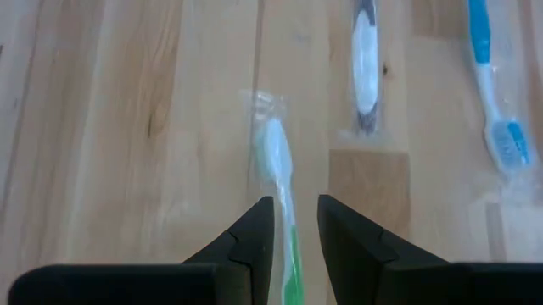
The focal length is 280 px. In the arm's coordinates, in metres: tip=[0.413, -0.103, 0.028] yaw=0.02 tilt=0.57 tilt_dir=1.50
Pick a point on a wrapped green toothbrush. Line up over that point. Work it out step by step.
Wrapped green toothbrush: pixel (278, 169)
Where the gripper would land: (289, 205)
Gap right in the image ~ -0.006 m
Gap up in the image ~ 0.019 m
Image right, in the arm's axes = (cos(yaw), sin(yaw)) = (cos(0.02), sin(0.02)) = (1.000, 0.020)
Image up, in the arm's axes = (-sin(yaw), cos(yaw)) = (-0.020, 1.000)
Move = gap right * image right + gap up * image up = -0.006 * (1.000, 0.020) + 0.019 * (-0.020, 1.000) = (-0.006, 0.019) m
New position = tip + move = (0.413, -0.103) + (-0.006, 0.019) = (0.407, -0.084) m
Length of the move = sqrt((-0.006)**2 + 0.019**2) = 0.01992 m
Lined up to begin with (within 0.02 m)? 0.01992 < 0.02, so yes
